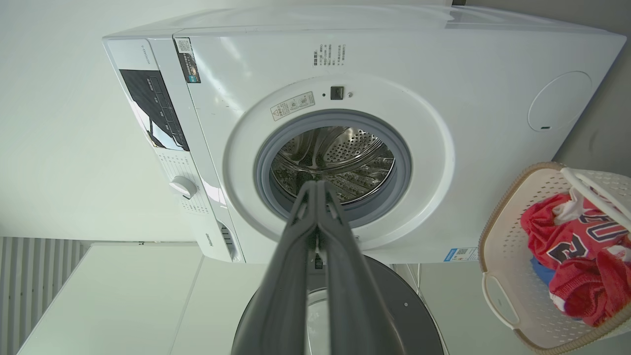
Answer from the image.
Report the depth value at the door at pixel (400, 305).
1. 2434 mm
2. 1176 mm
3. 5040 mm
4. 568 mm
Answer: 4. 568 mm
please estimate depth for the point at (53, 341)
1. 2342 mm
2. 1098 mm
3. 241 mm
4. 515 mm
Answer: 2. 1098 mm
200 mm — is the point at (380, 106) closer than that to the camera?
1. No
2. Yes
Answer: 1. No
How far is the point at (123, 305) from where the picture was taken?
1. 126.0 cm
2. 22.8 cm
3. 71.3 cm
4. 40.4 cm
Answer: 1. 126.0 cm
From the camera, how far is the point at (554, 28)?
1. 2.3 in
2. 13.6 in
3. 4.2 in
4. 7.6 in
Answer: 2. 13.6 in
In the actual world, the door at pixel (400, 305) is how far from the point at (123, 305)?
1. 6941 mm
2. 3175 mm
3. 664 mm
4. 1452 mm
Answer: 4. 1452 mm
